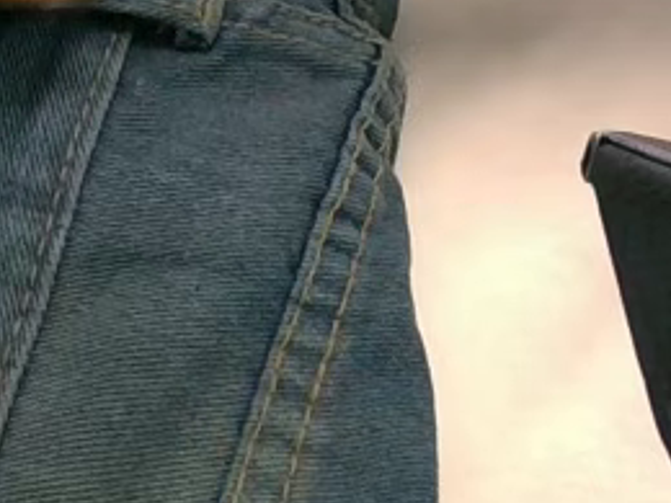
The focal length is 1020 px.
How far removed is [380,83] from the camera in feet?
0.79

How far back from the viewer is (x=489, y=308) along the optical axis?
0.761ft

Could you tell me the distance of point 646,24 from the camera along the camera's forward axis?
30.7 cm

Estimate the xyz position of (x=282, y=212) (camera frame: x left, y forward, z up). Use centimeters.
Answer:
(1.2, 21.7, 0.8)

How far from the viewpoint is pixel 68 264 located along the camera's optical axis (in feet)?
0.66

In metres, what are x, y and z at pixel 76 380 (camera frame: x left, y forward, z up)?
(0.049, 0.189, -0.024)

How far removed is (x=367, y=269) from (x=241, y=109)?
0.153 ft

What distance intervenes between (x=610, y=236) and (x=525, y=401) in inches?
4.87

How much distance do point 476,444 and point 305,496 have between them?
0.04 meters

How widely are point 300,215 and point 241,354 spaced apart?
0.116 feet

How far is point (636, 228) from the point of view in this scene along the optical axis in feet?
0.32

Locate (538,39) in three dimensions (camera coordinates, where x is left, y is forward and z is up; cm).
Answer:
(-5.5, 29.0, 5.9)

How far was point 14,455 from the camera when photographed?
178mm

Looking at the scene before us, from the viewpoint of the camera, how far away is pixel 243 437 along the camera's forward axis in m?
0.19

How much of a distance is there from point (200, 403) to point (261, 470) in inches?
0.66

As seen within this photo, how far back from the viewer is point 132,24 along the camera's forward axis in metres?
0.23

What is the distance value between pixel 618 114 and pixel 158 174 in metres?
0.13

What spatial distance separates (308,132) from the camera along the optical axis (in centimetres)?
23.0
